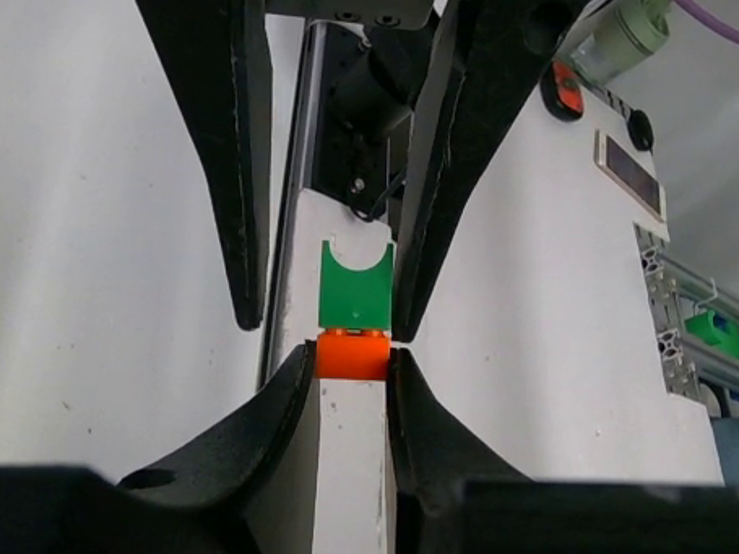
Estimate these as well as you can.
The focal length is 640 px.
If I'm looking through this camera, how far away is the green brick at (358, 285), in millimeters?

Somewhere near 141mm.

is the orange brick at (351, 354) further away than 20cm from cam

no

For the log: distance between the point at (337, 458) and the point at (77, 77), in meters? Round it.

Roughly 0.43m in a straight line.

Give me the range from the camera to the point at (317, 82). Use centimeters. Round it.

It's 56cm away.

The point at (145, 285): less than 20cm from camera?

no

